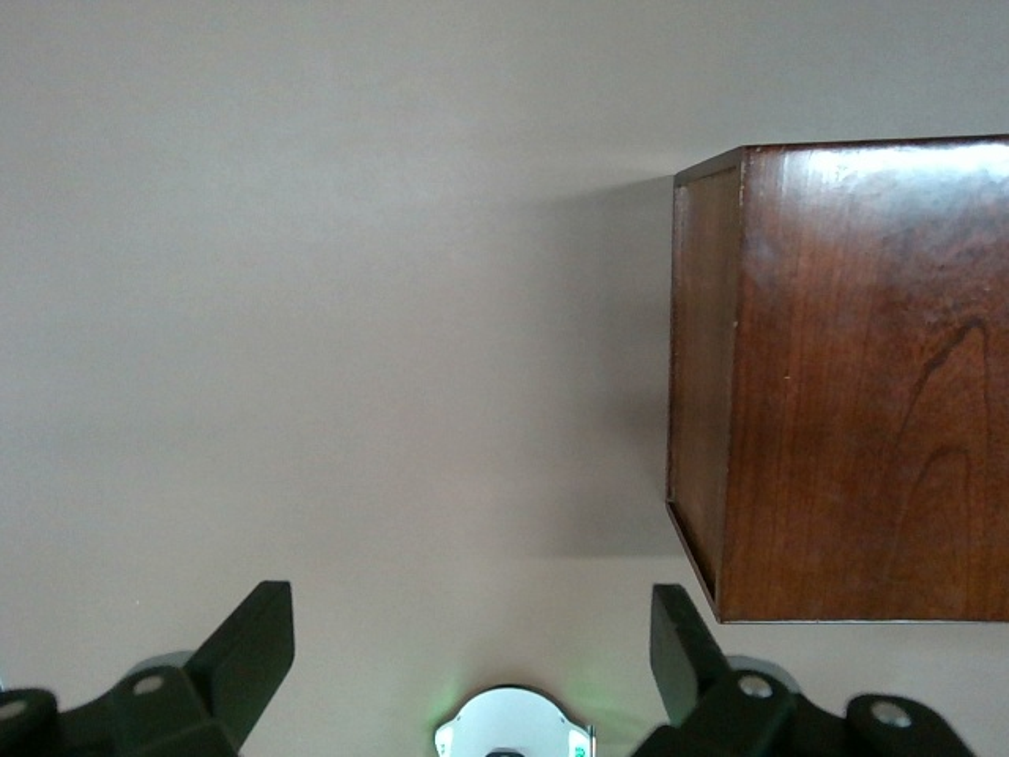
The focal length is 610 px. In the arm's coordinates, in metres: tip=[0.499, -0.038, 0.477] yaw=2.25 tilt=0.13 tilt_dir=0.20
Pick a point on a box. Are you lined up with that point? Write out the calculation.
Box: pixel (850, 379)
Spot straight below the gripper: (528, 350)
Error right in the image ≈ 0.227 m
Error up in the image ≈ 0.009 m, after correcting for the viewing angle (in raw pixels, the point is below the landing spot)
Image right, in the arm's axes = (cos(yaw), sin(yaw)) = (cos(2.25), sin(2.25)) = (-0.628, 0.778)
Image up, in the arm's axes = (-sin(yaw), cos(yaw)) = (-0.778, -0.628)
Move = error right · image right + error up · image up = 0.227 · (-0.628, 0.778) + 0.009 · (-0.778, -0.628) = (-0.150, 0.171) m
New position = tip + move = (0.499, -0.038) + (-0.150, 0.171) = (0.349, 0.133) m
Distance to move = √((-0.150)² + 0.171²) = 0.227 m
Lined up (within 0.02 m)? 0.227 ≥ 0.02, so no
